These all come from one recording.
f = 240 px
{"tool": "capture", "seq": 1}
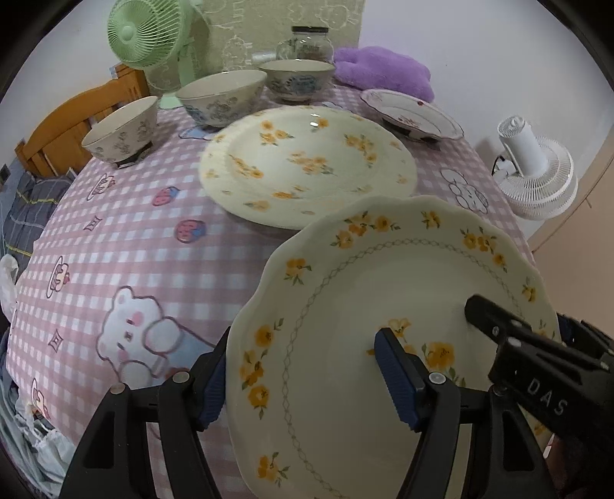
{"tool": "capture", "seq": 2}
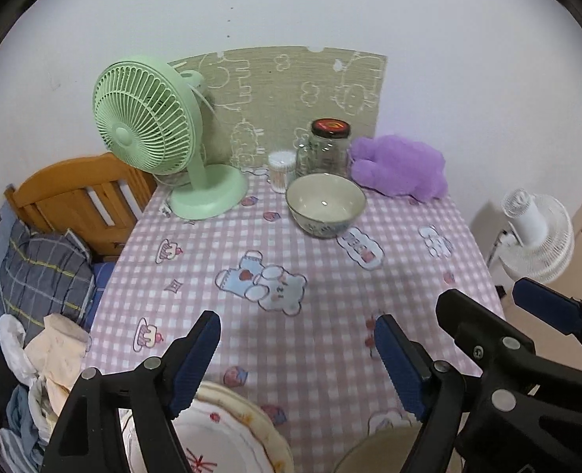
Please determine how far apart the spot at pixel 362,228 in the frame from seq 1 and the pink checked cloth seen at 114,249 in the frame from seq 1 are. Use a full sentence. The vector from the spot at pixel 362,228 in the frame from seq 1 to the pink checked cloth seen at 114,249 in the frame from seq 1 has a length of 22.4 centimeters.
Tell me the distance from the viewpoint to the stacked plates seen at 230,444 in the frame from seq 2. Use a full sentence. The stacked plates seen at 230,444 in the frame from seq 2 lies at roughly 17.8 centimeters from the camera.
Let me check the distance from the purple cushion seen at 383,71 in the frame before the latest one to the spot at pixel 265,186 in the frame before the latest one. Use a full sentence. distance from the purple cushion seen at 383,71 in the frame before the latest one to the spot at pixel 265,186 in the frame before the latest one is roughly 39.9 centimeters
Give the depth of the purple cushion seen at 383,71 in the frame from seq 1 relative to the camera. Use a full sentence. The purple cushion seen at 383,71 in the frame from seq 1 appears at a camera distance of 33.5 centimeters.
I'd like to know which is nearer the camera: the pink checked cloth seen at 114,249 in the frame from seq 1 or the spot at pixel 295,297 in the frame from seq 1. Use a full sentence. Of the spot at pixel 295,297 in the frame from seq 1 and the pink checked cloth seen at 114,249 in the frame from seq 1, the one nearer the lens is the spot at pixel 295,297 in the frame from seq 1.
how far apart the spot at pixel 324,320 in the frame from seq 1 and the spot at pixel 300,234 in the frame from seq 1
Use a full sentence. The 3D distance between the spot at pixel 324,320 in the frame from seq 1 and the spot at pixel 300,234 in the frame from seq 1 comes to 4.7 centimeters.
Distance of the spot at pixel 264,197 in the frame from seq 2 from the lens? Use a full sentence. From where the picture was taken, the spot at pixel 264,197 in the frame from seq 2 is about 48.0 centimeters away.
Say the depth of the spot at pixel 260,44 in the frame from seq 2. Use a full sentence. The distance between the lens and the spot at pixel 260,44 in the frame from seq 2 is 34.9 centimeters.
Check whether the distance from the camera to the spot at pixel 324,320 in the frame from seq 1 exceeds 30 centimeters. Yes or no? No.
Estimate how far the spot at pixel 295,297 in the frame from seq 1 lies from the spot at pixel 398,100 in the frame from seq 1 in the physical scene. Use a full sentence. The vector from the spot at pixel 398,100 in the frame from seq 1 to the spot at pixel 295,297 in the frame from seq 1 has a length of 42.0 centimeters.
